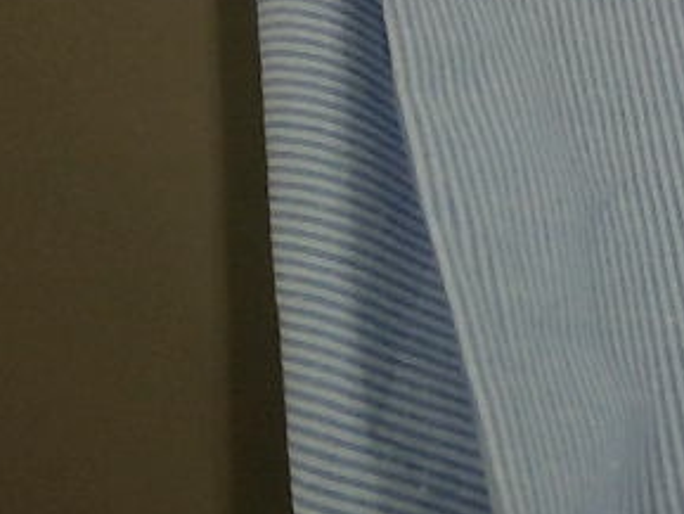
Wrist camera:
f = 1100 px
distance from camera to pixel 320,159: 19.5 cm.
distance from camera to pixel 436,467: 18.0 cm.
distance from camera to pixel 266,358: 20.6 cm.
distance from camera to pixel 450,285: 18.3 cm.
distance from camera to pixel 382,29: 20.3 cm.
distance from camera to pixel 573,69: 20.4 cm.
